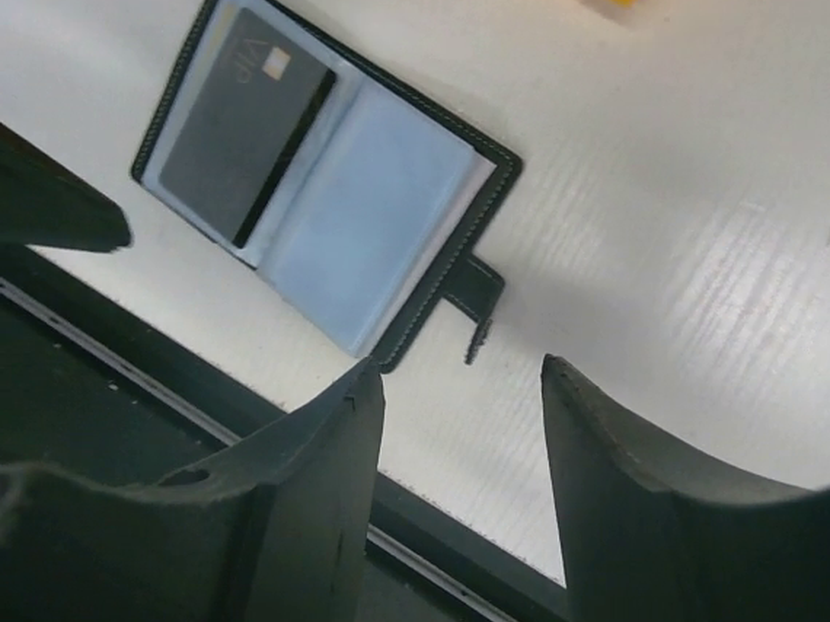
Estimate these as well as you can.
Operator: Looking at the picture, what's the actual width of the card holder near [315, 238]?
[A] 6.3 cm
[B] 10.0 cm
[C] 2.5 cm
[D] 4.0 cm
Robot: B
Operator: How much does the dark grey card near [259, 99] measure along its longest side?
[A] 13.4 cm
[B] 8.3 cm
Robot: B
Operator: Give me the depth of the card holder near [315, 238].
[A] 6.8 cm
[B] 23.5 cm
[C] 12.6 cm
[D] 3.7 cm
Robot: B
